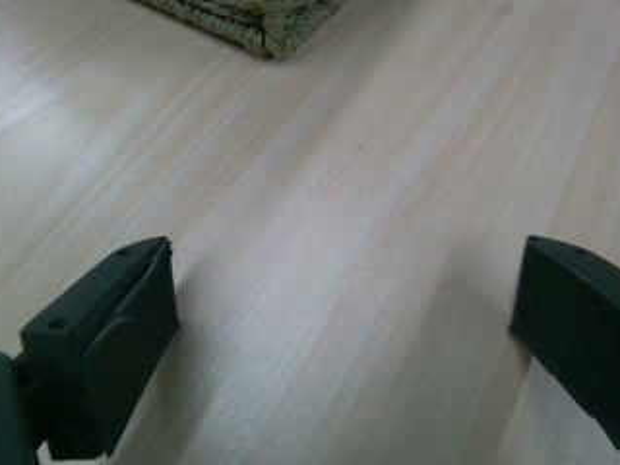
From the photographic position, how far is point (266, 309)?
104mm

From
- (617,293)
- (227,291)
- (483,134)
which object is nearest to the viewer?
(617,293)

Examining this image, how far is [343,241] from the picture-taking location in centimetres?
11.4

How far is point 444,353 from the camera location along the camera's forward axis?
10.0 cm

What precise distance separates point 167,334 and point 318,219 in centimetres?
4.9

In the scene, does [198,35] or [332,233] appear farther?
[198,35]

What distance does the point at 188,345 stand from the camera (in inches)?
3.90

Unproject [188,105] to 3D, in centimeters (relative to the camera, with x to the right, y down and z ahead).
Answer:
(-3.9, -4.1, 13.4)

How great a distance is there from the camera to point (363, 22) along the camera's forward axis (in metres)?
0.156

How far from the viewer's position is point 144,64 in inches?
5.60

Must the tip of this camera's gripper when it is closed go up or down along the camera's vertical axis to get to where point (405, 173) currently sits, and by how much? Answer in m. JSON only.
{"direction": "up", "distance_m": 0.025}

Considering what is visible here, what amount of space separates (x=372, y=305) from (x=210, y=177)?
0.192ft

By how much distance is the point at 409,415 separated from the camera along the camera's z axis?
93mm

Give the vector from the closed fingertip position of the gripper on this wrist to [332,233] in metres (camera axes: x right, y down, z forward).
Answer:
(-0.002, -0.007, 0.001)

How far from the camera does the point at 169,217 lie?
4.54 inches

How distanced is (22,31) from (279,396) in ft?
0.508

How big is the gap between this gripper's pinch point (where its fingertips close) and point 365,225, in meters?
0.012

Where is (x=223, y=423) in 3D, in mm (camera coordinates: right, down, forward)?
(-19, 42, 92)

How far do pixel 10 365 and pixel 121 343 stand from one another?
0.050ft

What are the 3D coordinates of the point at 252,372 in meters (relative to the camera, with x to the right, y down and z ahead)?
(-0.013, 0.032, 0.097)

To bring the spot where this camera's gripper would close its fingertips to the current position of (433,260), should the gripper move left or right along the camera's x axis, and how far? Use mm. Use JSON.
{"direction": "right", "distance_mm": 24}

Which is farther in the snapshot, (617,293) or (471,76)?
(471,76)

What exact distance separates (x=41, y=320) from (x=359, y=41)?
13.5cm

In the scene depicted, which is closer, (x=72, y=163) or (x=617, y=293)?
(x=617, y=293)

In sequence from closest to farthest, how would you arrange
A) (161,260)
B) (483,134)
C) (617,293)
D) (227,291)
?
(617,293), (161,260), (227,291), (483,134)

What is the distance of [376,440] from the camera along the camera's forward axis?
0.091 meters

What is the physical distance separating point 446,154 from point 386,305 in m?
0.053
